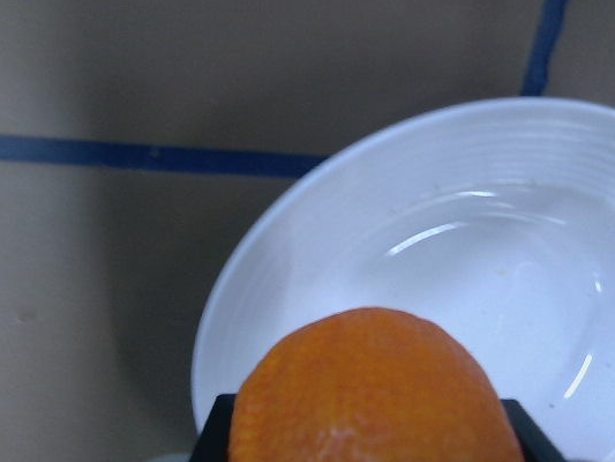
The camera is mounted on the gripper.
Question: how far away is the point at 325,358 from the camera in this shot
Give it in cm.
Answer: 13

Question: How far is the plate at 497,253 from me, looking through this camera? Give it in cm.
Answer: 22

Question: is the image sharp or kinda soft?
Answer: It's soft and blurry overall.

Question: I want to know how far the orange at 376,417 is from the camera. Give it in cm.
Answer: 11

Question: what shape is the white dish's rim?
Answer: The rim is curved and looks round.

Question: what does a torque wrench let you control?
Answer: How tightly a fastener is turned

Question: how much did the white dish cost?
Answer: I can't tell its price from a photo.

